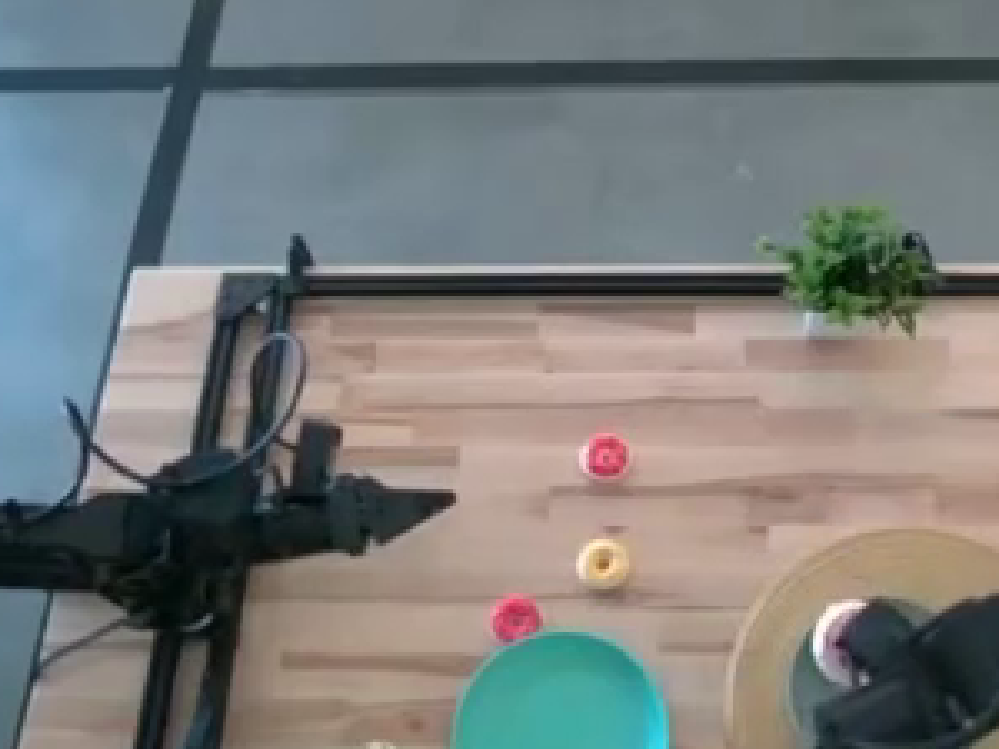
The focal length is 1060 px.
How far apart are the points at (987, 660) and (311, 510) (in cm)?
53.5
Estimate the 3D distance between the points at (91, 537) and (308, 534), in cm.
16.3
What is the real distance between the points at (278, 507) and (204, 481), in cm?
8.5
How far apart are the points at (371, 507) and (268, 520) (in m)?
0.084
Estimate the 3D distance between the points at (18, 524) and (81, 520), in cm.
4.3
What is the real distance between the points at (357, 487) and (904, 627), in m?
0.444
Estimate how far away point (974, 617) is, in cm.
69.5
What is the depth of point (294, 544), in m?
0.872
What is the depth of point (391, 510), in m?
0.889
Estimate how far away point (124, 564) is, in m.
0.834
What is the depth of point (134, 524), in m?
0.844
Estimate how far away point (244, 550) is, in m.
0.861
